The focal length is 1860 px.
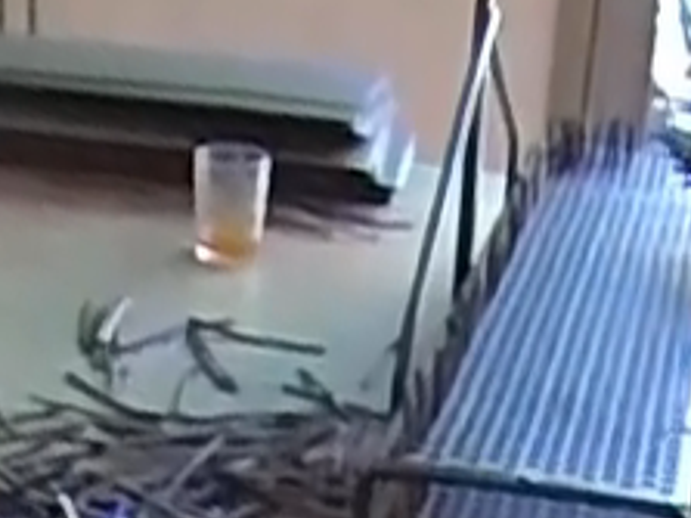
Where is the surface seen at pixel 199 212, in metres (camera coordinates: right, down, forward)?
(-0.112, -0.036, 1.426)

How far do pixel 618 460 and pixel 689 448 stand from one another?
1.338 ft

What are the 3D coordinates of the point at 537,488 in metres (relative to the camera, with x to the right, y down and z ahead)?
(0.085, 0.102, 0.829)

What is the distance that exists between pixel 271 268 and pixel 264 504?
42.1cm

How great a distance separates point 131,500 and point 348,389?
0.767 feet

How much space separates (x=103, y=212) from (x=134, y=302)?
0.387 feet

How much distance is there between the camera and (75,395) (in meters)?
1.124

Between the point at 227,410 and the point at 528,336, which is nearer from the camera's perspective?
the point at 227,410

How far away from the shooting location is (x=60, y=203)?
4.817 ft

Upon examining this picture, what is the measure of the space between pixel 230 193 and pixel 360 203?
151 millimetres

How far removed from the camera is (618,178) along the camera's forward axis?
135.8 cm

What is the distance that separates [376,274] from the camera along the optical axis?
57.73 inches

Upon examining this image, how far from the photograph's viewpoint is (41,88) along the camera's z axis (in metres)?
1.643

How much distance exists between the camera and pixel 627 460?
1.328 metres

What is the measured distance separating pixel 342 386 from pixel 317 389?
0.016 metres

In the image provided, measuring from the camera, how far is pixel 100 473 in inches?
39.63

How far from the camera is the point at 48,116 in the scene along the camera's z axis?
5.152 ft

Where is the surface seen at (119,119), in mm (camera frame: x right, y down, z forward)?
(-191, -118, 1569)

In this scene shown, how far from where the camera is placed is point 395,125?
167.8cm
